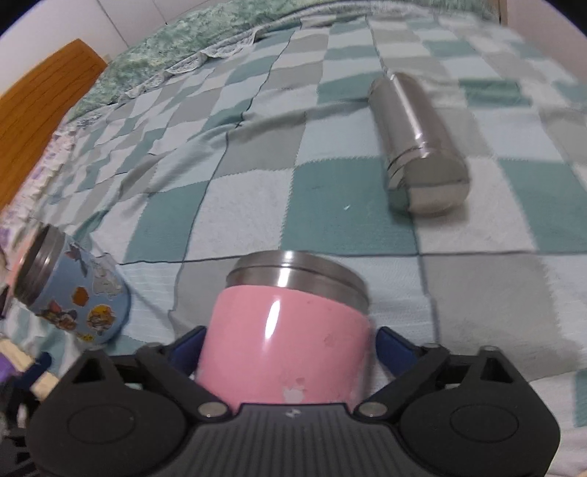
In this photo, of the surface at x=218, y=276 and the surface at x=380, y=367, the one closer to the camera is the surface at x=380, y=367.
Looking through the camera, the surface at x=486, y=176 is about 7.4 inches away.
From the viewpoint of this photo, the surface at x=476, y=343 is 5.0 inches away.
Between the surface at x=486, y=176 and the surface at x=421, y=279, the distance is 4.9 inches.
